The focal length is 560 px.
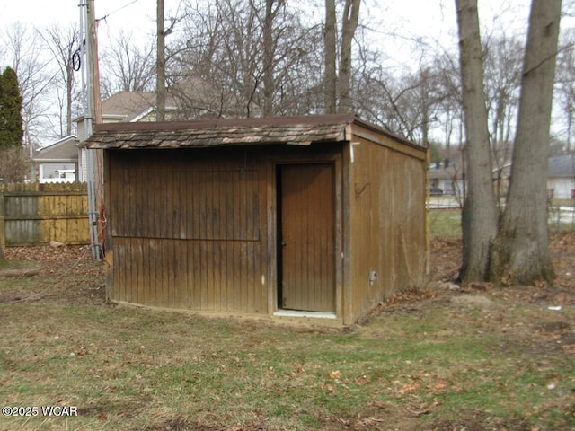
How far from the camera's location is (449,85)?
17.8 metres

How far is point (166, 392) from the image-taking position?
207 inches

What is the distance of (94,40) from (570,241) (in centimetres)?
1464

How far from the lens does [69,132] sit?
51625 mm

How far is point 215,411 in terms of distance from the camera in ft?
15.8

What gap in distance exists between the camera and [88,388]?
17.5 ft

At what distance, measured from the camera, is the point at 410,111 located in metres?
21.3

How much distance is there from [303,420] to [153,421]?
4.04 feet

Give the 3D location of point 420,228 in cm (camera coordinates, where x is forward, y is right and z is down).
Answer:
(1173, 276, 27)

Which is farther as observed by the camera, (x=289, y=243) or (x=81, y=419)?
(x=289, y=243)

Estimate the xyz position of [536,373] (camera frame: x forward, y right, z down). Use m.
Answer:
(5.45, 2.41, 1.53)

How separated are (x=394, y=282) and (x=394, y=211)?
1276mm

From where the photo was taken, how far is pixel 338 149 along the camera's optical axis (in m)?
7.97

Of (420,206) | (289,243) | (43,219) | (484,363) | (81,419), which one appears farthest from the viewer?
(43,219)

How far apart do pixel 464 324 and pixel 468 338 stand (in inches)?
28.8

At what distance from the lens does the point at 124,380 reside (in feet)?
18.3

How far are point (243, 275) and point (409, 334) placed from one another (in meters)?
2.63

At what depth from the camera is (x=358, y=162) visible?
8156mm

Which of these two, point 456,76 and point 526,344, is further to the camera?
point 456,76

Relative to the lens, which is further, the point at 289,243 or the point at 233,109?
the point at 233,109

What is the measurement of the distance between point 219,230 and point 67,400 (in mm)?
4065

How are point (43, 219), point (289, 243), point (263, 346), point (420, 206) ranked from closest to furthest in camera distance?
point (263, 346), point (289, 243), point (420, 206), point (43, 219)

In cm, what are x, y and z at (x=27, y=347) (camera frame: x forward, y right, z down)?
(658, -304, 155)
